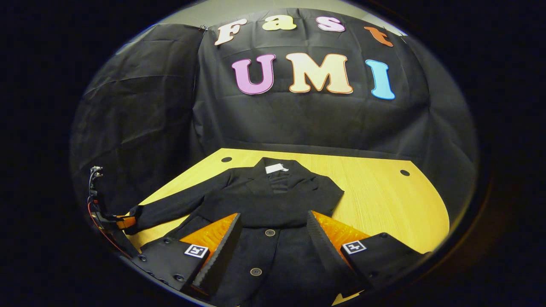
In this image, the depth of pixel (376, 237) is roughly 7 cm.
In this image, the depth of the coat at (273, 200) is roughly 36 cm.
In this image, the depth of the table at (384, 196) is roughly 32 cm.
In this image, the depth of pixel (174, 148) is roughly 80 cm.
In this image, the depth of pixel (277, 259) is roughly 21 cm.
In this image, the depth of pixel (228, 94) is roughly 82 cm.
